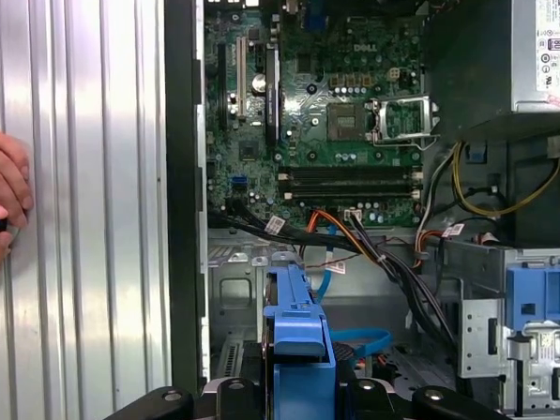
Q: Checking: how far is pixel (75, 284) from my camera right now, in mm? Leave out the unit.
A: 427
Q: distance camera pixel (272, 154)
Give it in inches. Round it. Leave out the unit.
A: 16
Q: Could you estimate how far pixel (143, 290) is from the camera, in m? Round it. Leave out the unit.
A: 0.43
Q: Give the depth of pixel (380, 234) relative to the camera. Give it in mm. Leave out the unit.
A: 433
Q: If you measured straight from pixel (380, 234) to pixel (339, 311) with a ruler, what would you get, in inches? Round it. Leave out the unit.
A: 4
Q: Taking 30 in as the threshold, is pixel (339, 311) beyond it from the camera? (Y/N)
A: N.
